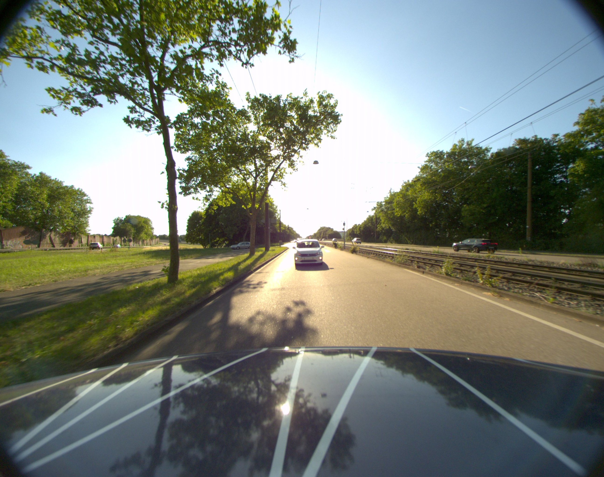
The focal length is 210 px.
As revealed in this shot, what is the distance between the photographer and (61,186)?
166ft

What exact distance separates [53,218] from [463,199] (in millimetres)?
85070

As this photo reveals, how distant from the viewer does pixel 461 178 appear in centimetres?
3324

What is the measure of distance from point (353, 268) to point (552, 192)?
28.6 m

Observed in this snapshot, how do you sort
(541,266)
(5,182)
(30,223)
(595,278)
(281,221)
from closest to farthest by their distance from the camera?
(595,278) → (541,266) → (5,182) → (30,223) → (281,221)

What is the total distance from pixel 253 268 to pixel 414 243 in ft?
158

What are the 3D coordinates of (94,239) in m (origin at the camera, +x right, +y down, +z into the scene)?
(-68.04, -0.48, 69.27)

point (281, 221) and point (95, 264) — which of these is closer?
point (95, 264)

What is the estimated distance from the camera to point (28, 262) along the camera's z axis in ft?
52.6

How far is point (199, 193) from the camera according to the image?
1868 centimetres

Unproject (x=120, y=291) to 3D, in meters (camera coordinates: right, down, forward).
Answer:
(-6.28, 1.74, 7.31)

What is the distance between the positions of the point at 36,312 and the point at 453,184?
45.5m

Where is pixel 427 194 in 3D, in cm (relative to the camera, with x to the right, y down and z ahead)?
(2354, -882, 4002)

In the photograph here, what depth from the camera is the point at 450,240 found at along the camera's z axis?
125 feet

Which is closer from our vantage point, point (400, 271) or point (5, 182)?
point (400, 271)

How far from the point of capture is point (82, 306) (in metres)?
5.58

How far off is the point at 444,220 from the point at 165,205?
44.8 metres

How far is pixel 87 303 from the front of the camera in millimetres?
5669

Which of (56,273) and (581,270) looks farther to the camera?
(56,273)

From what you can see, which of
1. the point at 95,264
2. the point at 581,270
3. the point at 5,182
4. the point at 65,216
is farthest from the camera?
the point at 65,216

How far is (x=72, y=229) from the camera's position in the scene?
59.5 m

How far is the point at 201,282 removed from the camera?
7.23m

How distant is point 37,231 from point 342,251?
64039 millimetres
